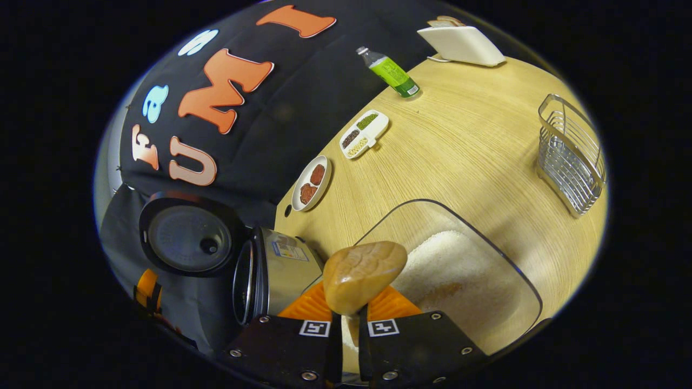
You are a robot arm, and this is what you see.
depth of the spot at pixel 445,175 23.1 cm
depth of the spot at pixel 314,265 27.6 cm
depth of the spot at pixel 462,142 22.2 cm
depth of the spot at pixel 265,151 67.0 cm
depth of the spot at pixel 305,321 6.6 cm
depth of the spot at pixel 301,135 65.5 cm
